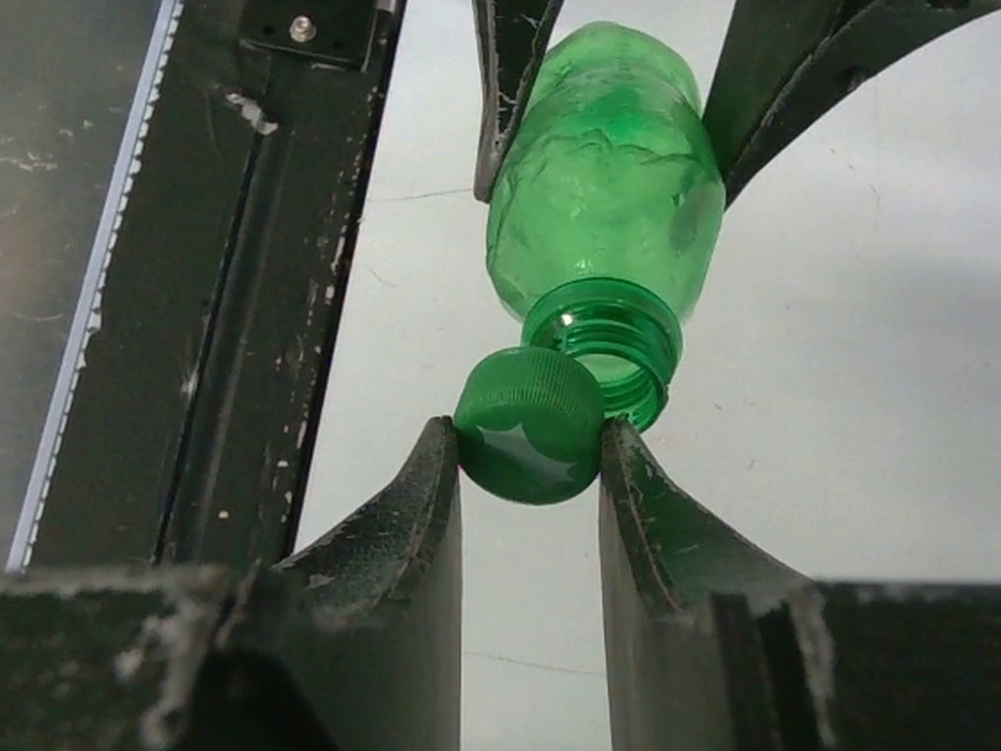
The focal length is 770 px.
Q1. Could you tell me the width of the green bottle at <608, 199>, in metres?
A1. 0.049

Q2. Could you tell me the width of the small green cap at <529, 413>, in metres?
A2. 0.025

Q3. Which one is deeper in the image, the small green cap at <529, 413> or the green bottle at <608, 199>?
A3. green bottle

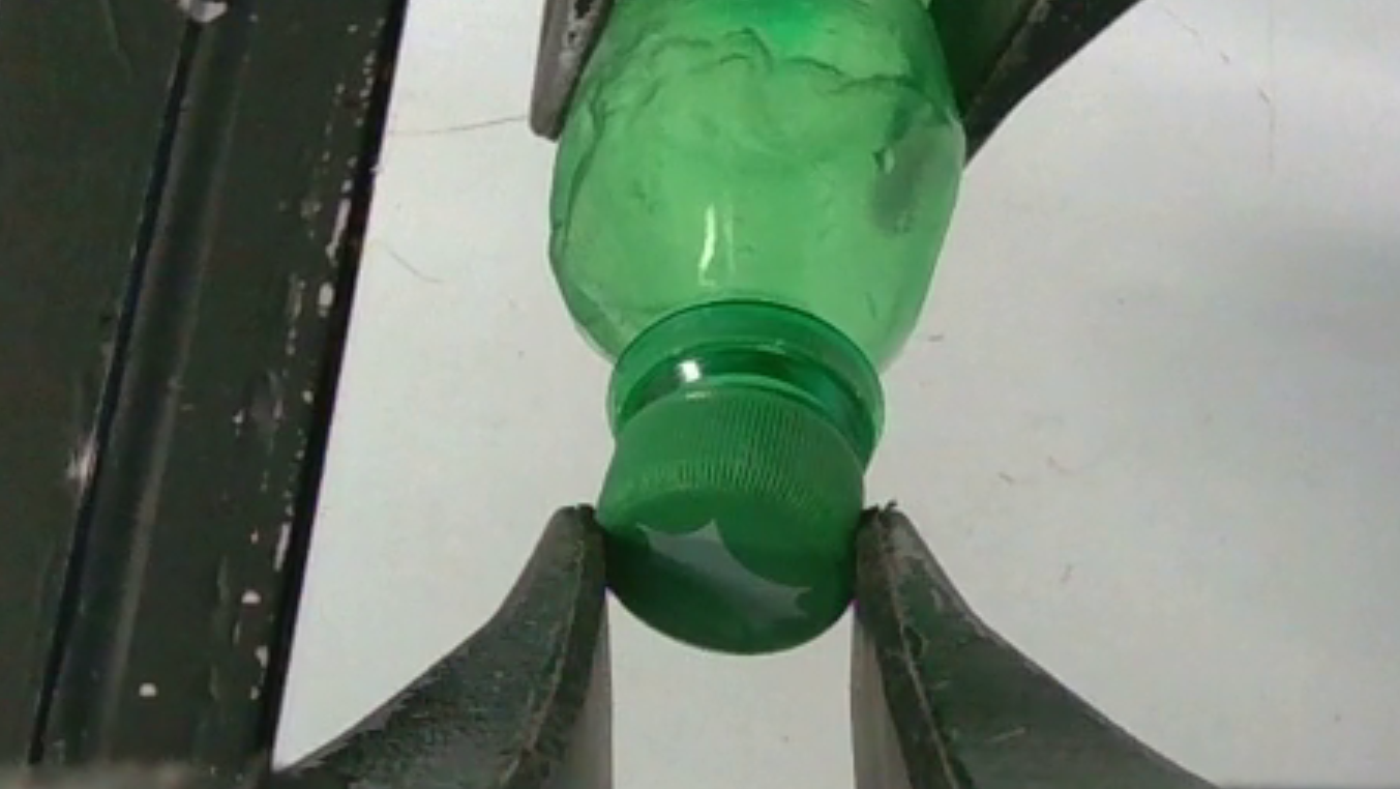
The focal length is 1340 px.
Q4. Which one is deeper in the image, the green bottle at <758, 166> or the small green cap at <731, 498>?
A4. green bottle

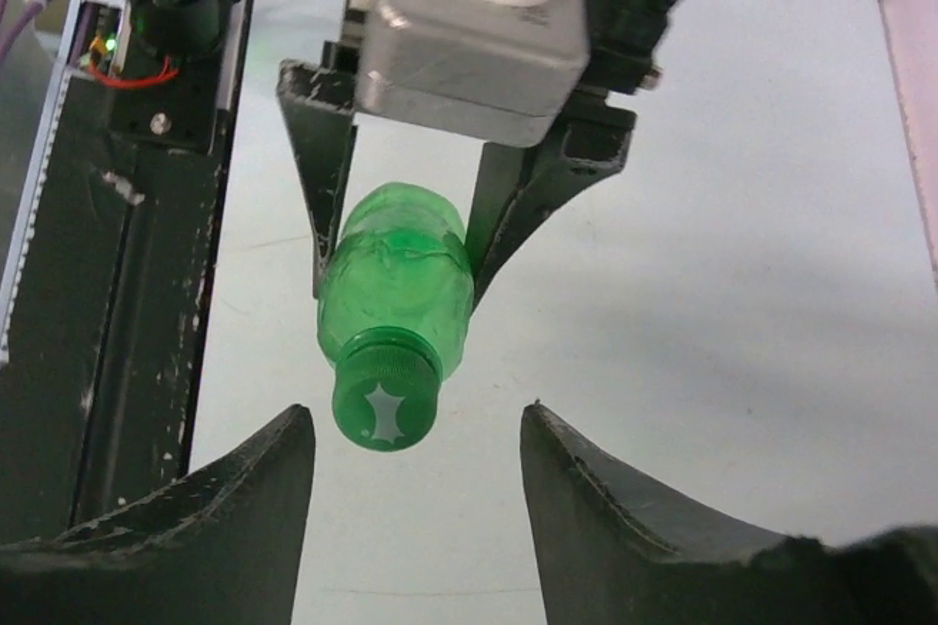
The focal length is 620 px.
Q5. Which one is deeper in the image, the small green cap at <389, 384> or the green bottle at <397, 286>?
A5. green bottle

